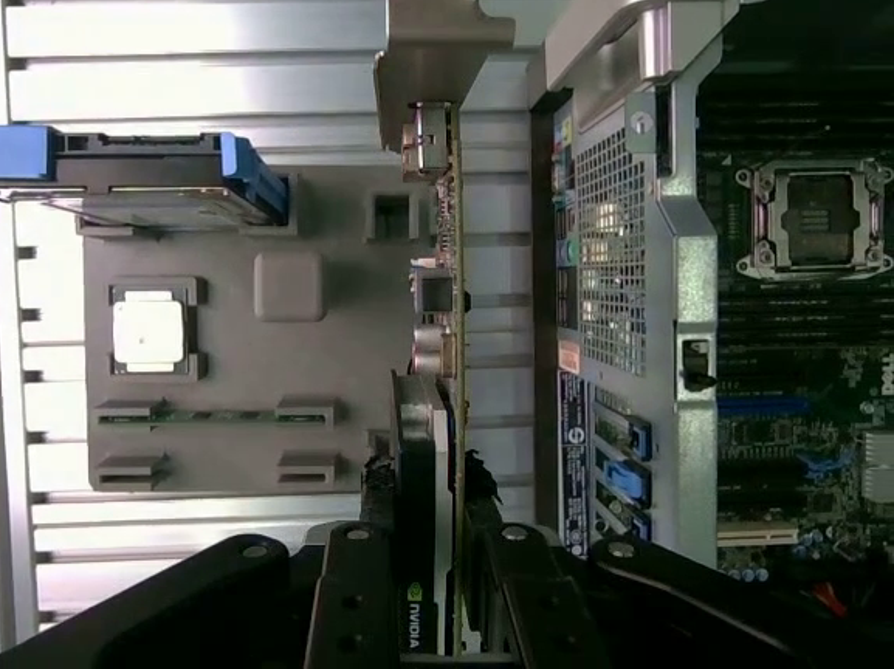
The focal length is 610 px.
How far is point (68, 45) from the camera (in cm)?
38.6
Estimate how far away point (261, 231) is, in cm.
35.3
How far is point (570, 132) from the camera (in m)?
0.346
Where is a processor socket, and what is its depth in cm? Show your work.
Pixel: (817, 208)
Endpoints: (752, 221), (883, 219)
Span in the image = sqrt((883 - 752)^2 + (221 - 219)^2) = 131 px
Real span ≈ 8.4 cm
Distance from the camera = focal length * real span / span in the image = 610 * 8.4 / 131 = 39.1 cm
